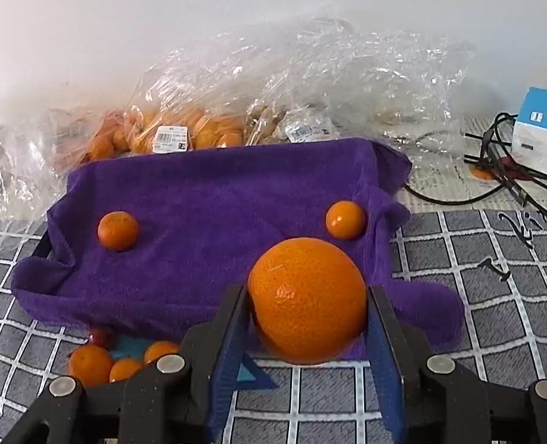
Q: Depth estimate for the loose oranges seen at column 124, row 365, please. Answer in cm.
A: 23
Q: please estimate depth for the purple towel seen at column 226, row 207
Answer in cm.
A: 37
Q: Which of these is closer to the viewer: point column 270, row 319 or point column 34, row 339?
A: point column 270, row 319
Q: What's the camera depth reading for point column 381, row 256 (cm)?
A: 26
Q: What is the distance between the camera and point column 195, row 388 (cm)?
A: 7
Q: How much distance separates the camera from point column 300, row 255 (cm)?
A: 11
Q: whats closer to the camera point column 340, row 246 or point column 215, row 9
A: point column 340, row 246
